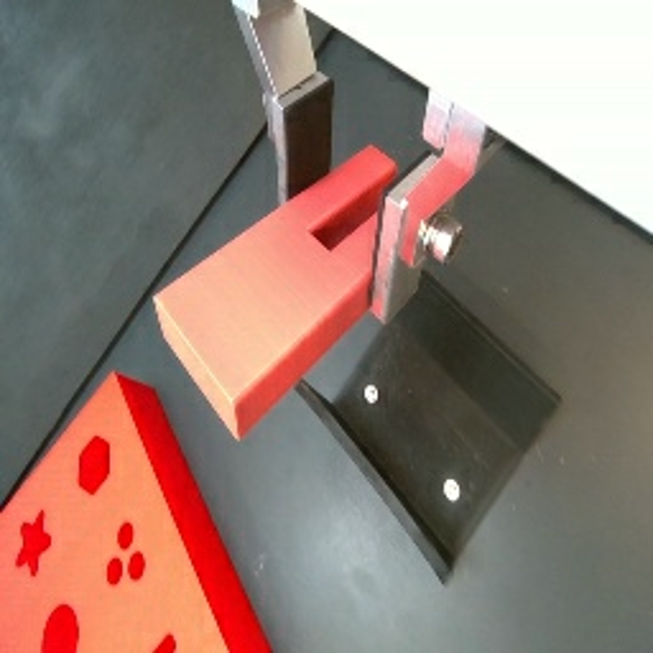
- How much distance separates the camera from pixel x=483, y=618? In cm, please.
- 25.6 cm
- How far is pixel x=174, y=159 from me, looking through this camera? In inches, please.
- 15.3 in
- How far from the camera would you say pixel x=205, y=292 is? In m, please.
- 0.128 m
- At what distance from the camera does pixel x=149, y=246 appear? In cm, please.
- 39.9 cm
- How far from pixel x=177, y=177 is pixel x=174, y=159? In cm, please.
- 1.3 cm
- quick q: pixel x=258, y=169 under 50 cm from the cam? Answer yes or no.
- yes
